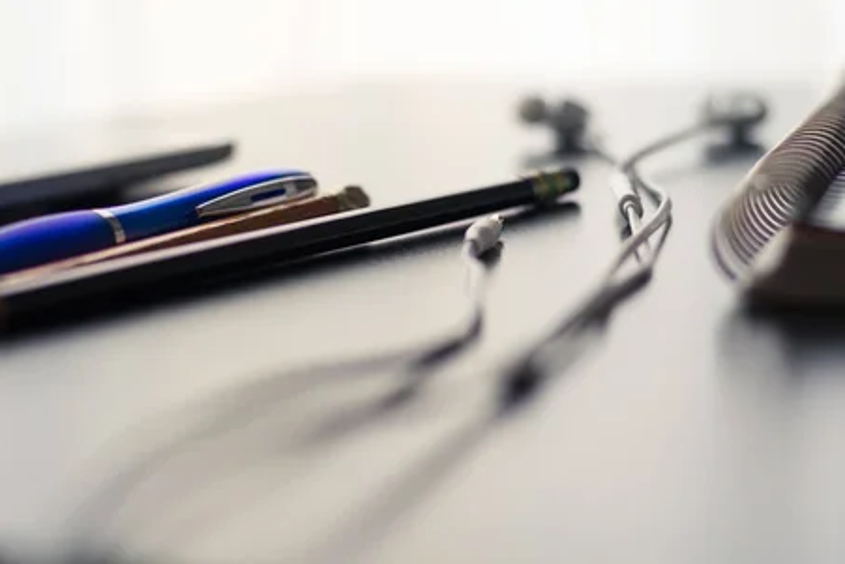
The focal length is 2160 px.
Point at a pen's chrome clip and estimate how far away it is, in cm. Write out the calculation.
Position in the image: (261, 195)
Edges: (197, 212), (317, 182)
Size in the image = √((317 - 197)² + (212 - 182)²) = 124 px
True size ≈ 3.6 cm
Distance from the camera = focal length · true size / size in the image = 2160 · 3.6 / 124 = 62.7 cm
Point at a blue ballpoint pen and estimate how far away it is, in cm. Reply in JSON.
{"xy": [105, 227], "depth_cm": 58.1}
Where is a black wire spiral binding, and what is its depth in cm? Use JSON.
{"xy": [802, 169], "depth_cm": 59.2}
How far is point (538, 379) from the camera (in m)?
0.484
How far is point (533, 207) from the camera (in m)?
0.656
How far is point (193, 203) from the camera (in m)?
0.611
